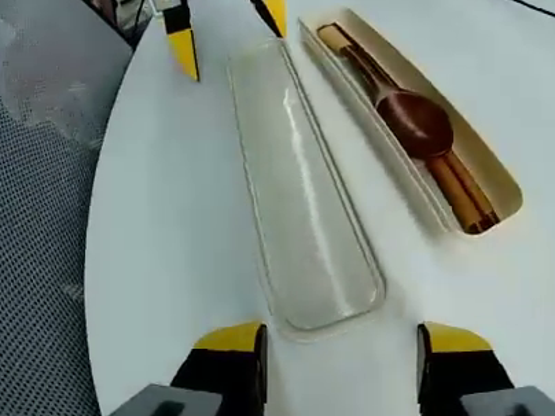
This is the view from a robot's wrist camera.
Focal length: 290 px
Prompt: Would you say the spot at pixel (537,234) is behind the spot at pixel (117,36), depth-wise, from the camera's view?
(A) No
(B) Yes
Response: A

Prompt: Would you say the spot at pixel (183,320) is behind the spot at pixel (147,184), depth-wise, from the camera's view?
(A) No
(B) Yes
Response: A

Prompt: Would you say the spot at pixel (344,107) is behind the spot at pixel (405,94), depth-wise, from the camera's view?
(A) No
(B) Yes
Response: B

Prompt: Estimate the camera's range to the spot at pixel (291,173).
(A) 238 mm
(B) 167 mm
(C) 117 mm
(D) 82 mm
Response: B

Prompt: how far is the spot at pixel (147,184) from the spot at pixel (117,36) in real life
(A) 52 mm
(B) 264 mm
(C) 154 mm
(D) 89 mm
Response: B

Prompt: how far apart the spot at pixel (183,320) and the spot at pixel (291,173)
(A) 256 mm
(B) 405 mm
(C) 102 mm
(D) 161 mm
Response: C

